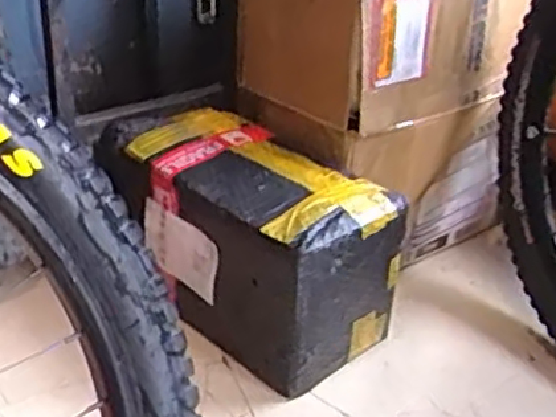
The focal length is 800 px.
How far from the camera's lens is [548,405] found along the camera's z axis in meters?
0.998

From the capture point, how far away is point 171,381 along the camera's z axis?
568mm

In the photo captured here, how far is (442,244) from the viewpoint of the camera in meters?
1.287

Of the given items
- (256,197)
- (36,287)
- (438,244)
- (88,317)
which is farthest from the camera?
(438,244)

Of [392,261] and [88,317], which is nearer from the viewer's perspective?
[88,317]

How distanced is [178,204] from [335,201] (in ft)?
0.665

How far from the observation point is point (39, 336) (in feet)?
3.467

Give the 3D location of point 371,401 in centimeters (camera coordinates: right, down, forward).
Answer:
(11.7, 24.4, 100.3)

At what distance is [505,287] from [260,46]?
1.636ft

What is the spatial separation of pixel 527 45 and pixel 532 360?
1.419ft

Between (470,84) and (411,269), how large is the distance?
0.314m

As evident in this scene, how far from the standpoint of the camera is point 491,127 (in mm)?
1156

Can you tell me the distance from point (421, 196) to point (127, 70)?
0.529 metres

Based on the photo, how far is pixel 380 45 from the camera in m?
1.017

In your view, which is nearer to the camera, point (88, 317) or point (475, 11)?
point (88, 317)

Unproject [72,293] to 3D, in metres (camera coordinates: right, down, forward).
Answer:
(-0.140, 0.057, 0.536)

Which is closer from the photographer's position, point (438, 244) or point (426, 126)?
point (426, 126)

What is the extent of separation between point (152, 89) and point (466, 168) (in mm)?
535

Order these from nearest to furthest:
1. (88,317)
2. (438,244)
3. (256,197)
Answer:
(88,317) < (256,197) < (438,244)

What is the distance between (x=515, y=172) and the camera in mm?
1123

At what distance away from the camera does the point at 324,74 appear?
1066 millimetres

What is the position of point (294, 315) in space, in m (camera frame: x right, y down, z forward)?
(0.019, 0.125, 0.926)

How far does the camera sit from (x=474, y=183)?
1167 mm
